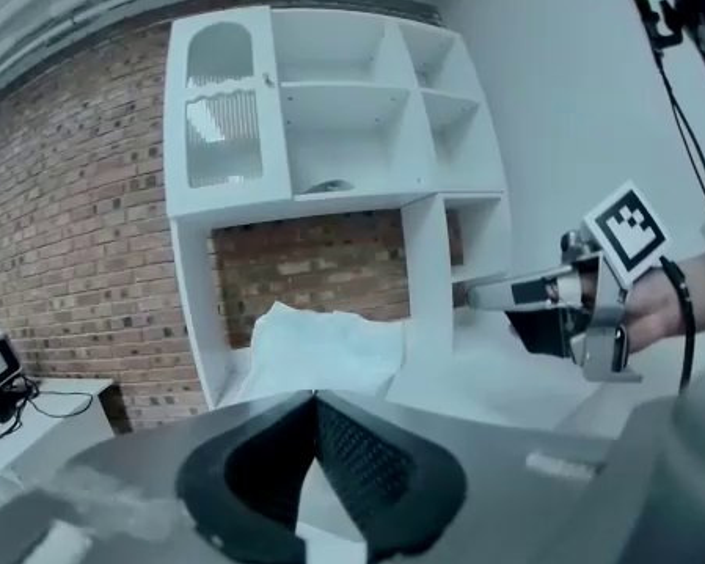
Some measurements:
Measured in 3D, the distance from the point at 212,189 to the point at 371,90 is 20.3 inches.
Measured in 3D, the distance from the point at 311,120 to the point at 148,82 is 29.5 inches.
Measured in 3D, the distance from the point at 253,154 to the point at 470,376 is 31.4 inches.
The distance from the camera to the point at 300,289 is 33.2 inches.
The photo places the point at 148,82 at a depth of 21.5 inches.
